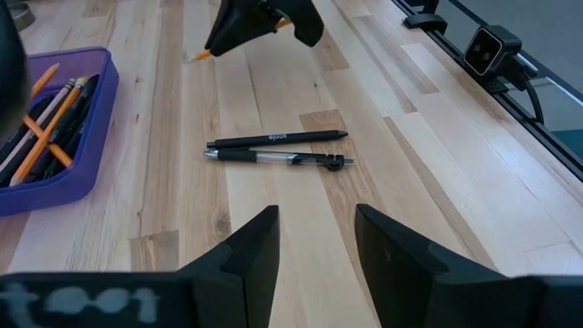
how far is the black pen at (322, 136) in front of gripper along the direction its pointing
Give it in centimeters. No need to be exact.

20 centimeters

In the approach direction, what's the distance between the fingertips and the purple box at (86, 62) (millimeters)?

287 millimeters

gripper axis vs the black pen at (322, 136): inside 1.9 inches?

Yep

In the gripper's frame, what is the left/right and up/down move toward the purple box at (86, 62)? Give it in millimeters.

Left 268 millimeters and up 54 millimeters

